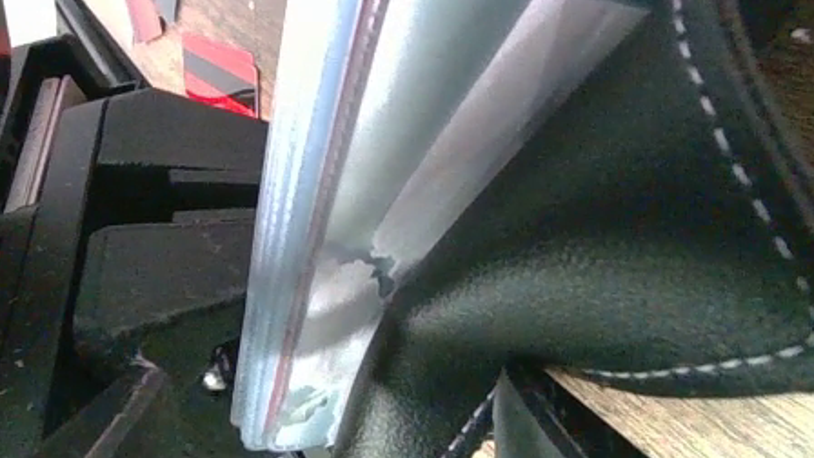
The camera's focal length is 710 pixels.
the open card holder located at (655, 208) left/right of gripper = right
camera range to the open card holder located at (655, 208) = 2.8 in
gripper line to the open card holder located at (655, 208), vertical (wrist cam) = up by 1.4 in
